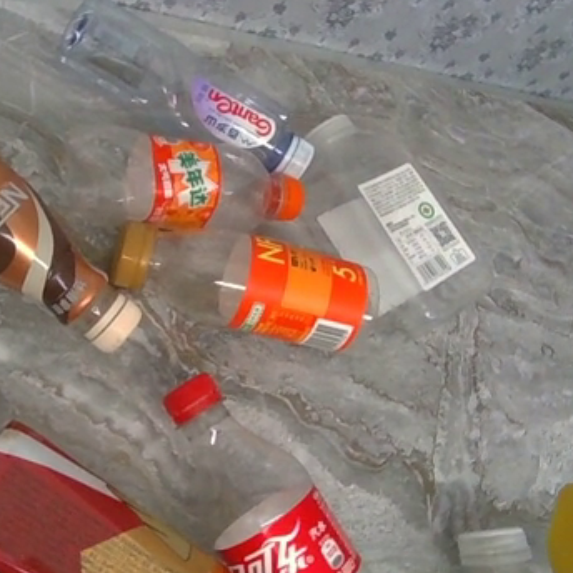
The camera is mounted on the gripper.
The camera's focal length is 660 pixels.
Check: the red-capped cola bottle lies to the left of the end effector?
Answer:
No
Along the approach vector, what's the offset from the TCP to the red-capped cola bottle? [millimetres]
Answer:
About 158 mm
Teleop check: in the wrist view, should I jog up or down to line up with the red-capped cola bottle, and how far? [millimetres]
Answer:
Down 183 mm
